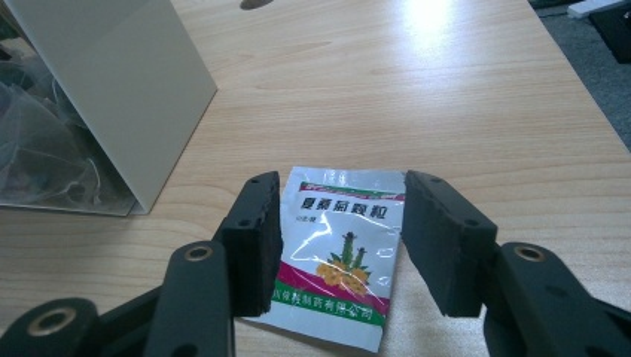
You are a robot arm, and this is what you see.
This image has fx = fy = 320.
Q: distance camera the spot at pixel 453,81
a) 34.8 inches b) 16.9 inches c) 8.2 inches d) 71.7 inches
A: c
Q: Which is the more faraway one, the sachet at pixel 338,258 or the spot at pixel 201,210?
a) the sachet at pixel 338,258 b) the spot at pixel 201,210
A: b
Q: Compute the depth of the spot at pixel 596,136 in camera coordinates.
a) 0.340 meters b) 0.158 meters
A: b
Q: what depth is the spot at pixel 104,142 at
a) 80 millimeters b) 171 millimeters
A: b
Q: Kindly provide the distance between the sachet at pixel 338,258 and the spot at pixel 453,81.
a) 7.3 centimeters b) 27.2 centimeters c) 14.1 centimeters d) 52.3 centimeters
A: c
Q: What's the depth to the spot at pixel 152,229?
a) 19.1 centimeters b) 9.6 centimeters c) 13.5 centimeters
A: a
